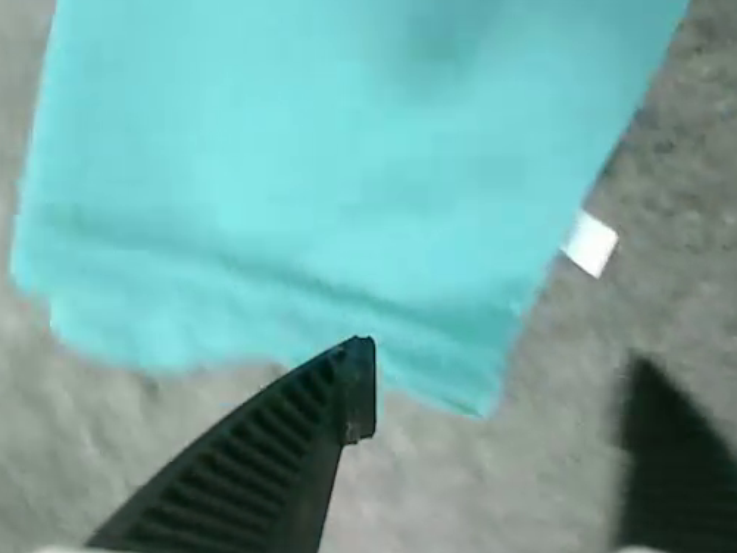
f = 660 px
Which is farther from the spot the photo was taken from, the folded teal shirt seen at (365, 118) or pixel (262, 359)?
Pixel (262, 359).
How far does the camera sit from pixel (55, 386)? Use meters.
It's about 0.248 meters away.
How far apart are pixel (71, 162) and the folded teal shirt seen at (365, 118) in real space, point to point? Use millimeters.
It's about 94 millimeters.
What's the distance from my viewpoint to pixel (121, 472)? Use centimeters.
The depth is 26.0 centimeters.
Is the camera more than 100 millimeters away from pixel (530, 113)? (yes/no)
Yes.
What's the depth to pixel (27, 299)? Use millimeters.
Maybe 236 millimeters.
